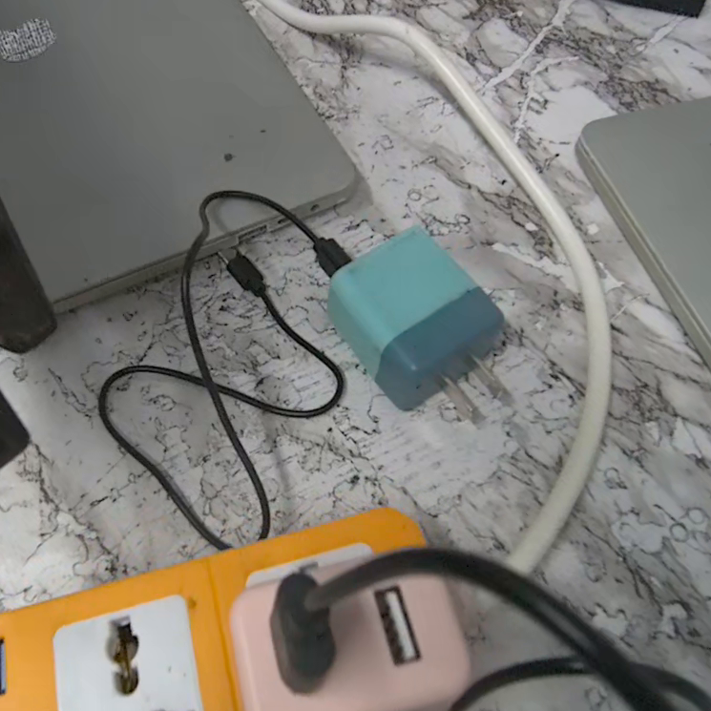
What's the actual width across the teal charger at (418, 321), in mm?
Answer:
45
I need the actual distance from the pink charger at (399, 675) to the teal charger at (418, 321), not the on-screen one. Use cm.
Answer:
12.2
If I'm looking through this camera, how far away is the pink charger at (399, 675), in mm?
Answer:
111
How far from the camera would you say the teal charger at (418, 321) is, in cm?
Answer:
21.0
